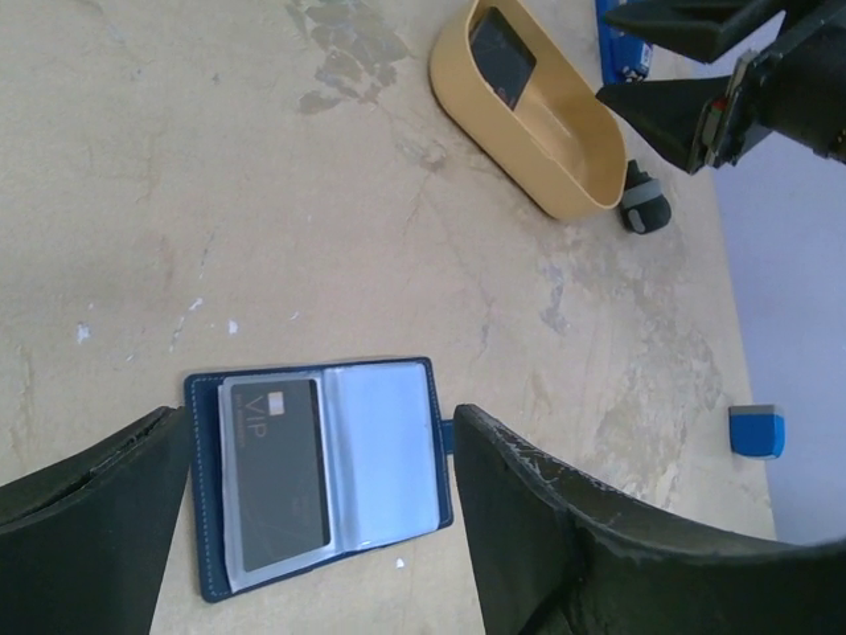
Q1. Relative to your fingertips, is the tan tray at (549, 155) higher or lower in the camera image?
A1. In the camera image, the tan tray at (549, 155) appears higher than the fingertips.

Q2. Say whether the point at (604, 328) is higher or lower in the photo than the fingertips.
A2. In the photo, the point at (604, 328) appears higher than the fingertips.

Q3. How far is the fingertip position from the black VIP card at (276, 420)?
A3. 0.137 m.

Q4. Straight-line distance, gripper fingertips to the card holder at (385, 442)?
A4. It's 0.175 m.

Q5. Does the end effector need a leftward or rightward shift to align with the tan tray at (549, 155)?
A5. Right!

